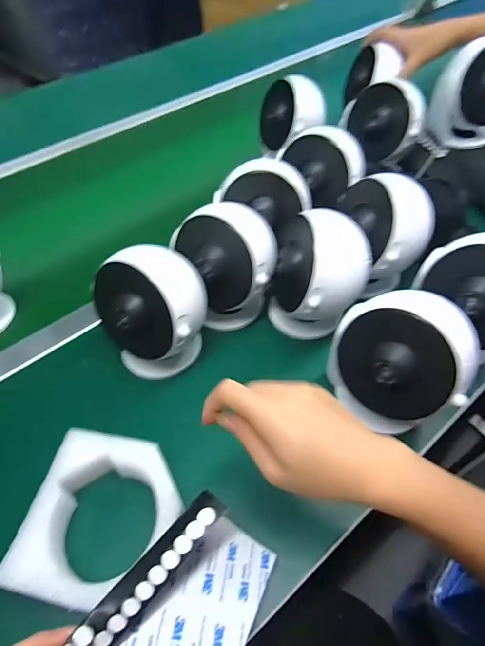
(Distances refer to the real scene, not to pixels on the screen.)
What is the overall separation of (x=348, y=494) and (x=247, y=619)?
0.121 meters

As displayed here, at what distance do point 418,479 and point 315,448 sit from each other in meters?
0.064

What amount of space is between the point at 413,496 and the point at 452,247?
0.834 feet

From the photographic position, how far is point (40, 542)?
27.0cm

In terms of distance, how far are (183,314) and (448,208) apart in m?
0.325

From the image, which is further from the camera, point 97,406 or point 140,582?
point 97,406

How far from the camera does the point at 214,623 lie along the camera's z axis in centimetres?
23.3

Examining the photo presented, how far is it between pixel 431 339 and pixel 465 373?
0.036 m

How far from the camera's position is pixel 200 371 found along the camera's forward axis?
43.0cm

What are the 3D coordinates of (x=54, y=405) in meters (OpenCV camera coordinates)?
(-0.197, 0.087, 0.396)

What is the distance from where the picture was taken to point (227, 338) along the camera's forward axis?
1.461 feet

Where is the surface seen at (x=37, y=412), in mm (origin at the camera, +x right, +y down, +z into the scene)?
(-210, 93, 388)

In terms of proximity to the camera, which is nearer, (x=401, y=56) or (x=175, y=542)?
(x=175, y=542)

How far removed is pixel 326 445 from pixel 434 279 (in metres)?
0.243

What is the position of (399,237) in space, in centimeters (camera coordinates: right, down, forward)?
(15.8, -8.4, 40.2)

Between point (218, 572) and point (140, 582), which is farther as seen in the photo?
point (218, 572)

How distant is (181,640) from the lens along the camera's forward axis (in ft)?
0.721

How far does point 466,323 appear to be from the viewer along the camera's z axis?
0.307m

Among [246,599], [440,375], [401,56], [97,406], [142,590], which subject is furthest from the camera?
[401,56]

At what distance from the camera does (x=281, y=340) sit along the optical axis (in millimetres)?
457

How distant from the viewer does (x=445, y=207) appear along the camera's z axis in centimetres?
45.2

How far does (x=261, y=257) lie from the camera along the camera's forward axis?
0.384 meters

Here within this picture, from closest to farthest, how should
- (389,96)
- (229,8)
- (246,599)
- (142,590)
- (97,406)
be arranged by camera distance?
(142,590) → (246,599) → (97,406) → (389,96) → (229,8)
